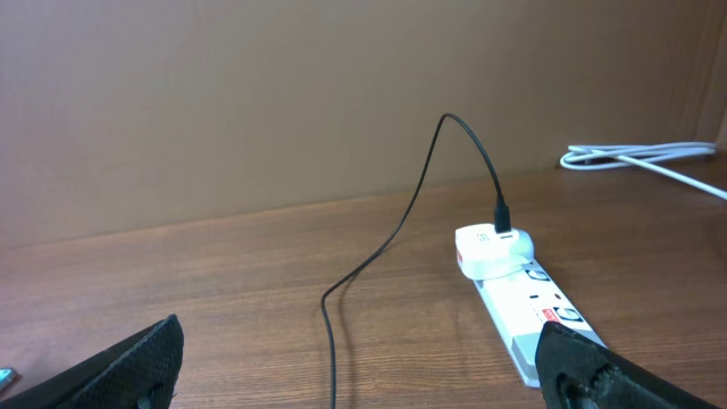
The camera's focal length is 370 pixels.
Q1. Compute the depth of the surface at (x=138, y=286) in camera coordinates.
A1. ~49.2 centimeters.

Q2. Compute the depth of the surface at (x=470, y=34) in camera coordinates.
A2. ~52.4 centimeters.

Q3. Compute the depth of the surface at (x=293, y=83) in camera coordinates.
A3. ~55.4 centimeters.

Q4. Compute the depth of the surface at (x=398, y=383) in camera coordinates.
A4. ~29.3 centimeters.

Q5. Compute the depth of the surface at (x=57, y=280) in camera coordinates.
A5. ~54.8 centimeters.

